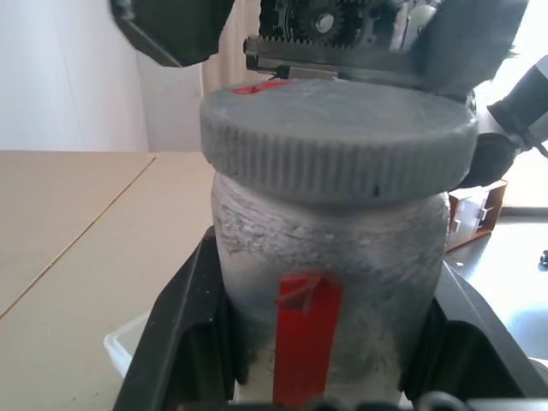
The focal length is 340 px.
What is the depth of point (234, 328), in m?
0.066
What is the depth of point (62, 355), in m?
0.241
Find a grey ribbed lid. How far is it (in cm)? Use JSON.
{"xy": [353, 162], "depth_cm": 5.4}
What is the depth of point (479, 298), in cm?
6.4
